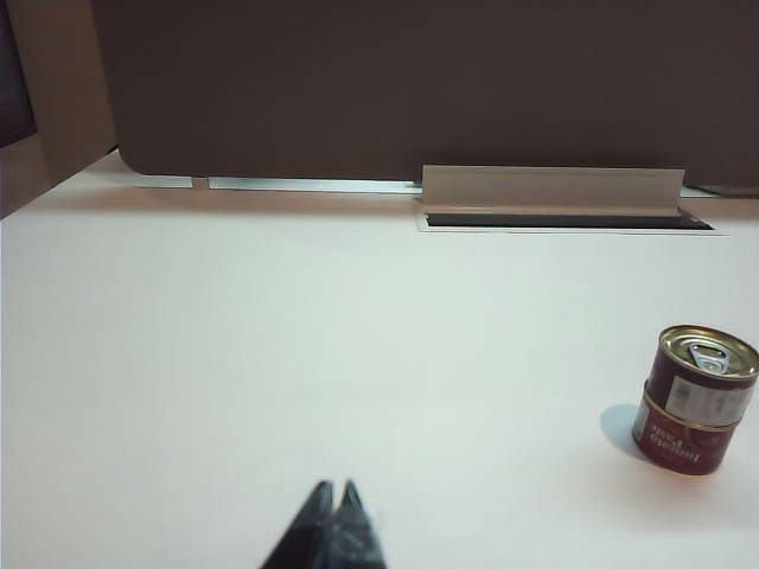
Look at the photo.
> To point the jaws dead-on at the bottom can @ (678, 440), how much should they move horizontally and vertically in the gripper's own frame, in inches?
Move the gripper 7.1 inches to the right and 6.3 inches down.
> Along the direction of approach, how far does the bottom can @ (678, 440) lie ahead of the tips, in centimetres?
Estimated 17.6 centimetres.
